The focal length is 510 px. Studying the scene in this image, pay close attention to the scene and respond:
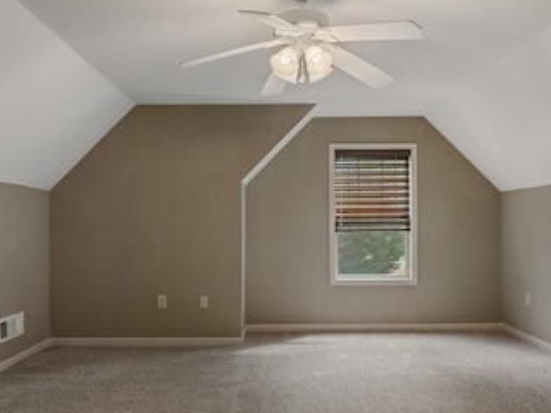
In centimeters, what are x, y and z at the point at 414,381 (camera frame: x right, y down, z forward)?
(105, 133, 384)

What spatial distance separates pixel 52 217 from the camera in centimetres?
511

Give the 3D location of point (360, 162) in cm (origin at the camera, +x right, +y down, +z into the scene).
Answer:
(97, -49, 585)

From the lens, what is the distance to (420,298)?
568cm

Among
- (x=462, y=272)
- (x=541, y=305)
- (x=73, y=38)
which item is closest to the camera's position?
(x=73, y=38)

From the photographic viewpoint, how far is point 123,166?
5.12 metres

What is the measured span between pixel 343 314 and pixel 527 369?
202 cm

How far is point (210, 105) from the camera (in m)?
5.06

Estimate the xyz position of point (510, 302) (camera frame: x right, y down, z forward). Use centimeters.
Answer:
(252, 103, 547)

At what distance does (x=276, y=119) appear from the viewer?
198 inches

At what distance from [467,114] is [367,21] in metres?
2.27

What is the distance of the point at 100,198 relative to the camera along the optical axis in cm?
511

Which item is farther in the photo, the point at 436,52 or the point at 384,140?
the point at 384,140

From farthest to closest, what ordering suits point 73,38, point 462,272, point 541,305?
point 462,272, point 541,305, point 73,38

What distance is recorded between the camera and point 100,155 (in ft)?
16.8

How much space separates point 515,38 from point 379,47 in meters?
0.85

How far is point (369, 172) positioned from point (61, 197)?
3.29 meters

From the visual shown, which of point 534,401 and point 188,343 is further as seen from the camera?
point 188,343

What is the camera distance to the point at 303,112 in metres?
5.03

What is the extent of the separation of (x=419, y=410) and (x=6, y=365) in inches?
130

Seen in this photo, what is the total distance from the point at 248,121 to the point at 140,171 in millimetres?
1183

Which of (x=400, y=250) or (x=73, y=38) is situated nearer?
(x=73, y=38)

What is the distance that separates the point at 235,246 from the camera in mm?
5082
